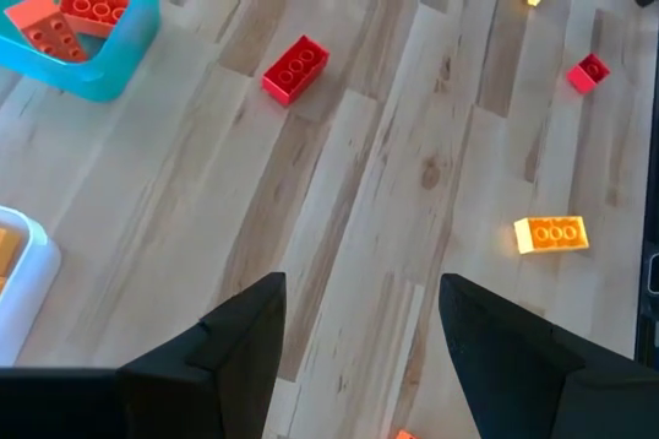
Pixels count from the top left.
- Looking at this picture, how long is the small yellow studded plastic brick located at (555,233)?
- 6.8 cm.
- How wide is the small yellow studded plastic brick located at (555,233), so I know how far to open the claw?
- 3.2 cm.
